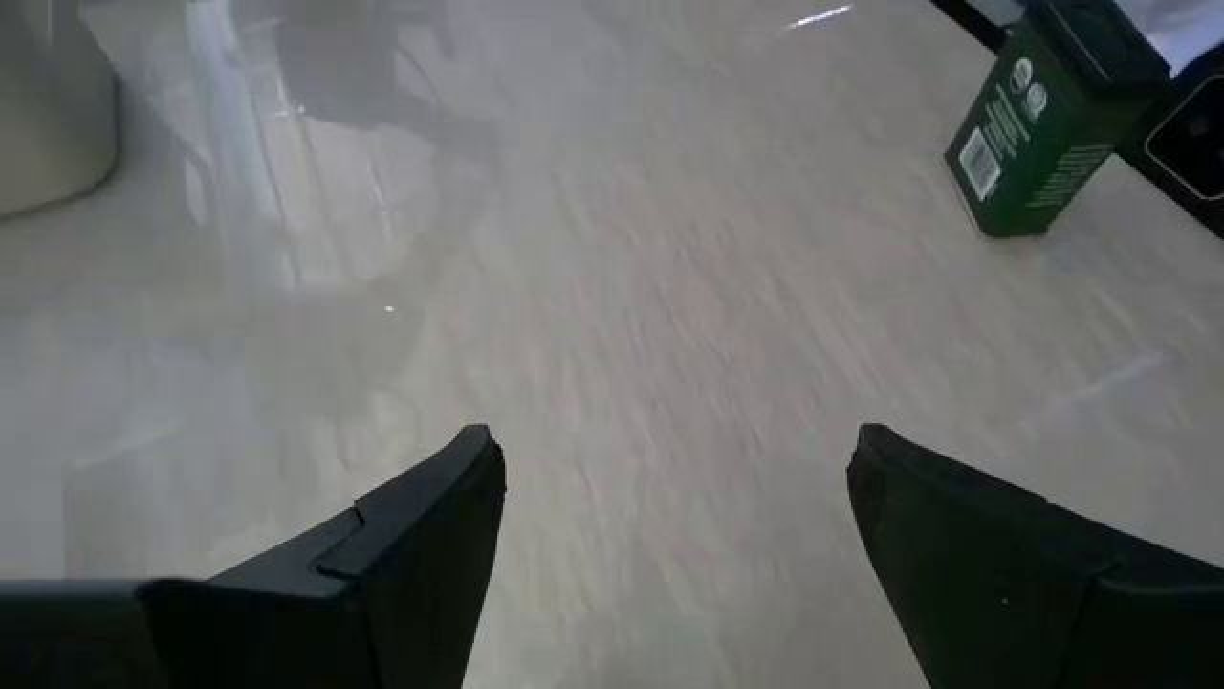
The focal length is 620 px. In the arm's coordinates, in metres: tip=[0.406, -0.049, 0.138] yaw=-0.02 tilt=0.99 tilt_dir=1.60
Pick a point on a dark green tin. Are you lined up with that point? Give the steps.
Dark green tin: pixel (1039, 100)
Where the gripper would land if lowered vertically: (675, 621)
Error right in the image: about 0.150 m
Error up in the image: about 0.171 m
Image right, in the arm's axes = (cos(yaw), sin(yaw)) = (cos(-0.02), sin(-0.02)) = (1.000, -0.020)
Image up, in the arm's axes = (-sin(yaw), cos(yaw)) = (0.020, 1.000)
Move = error right * image right + error up * image up = 0.150 * (1.000, -0.020) + 0.171 * (0.020, 1.000) = (0.153, 0.168) m
Goal = tip + move = (0.406, -0.049) + (0.153, 0.168) = (0.559, 0.119) m
Length of the move = sqrt(0.153^2 + 0.168^2) = 0.227 m
Lined up (within 0.02 m)? 0.227 >= 0.02, so no
